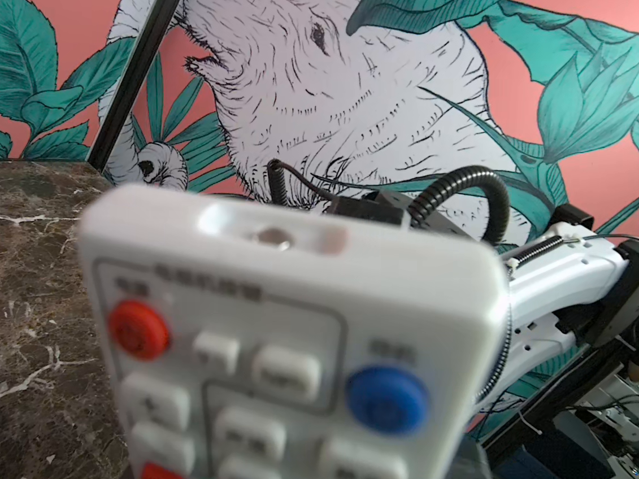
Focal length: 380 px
Q1. Compared with the spot at column 554, row 336, is the spot at column 63, row 26 farther from the camera?
A1. yes

Q2. Please give distance of the spot at column 554, row 336 from the spot at column 318, row 7. In centimeters, please.
A2. 62.5 cm

Q3. Judging by depth only, is the spot at column 630, row 283 nearer to the viewer than the spot at column 153, row 1?
A3. yes

Q4. For this image, determine the depth of the spot at column 235, row 138. In centimeters, please.
A4. 79.1 cm

Q5. Tell me the distance from the camera to the spot at column 318, row 7. In centimeters, please.
A5. 72.2 cm

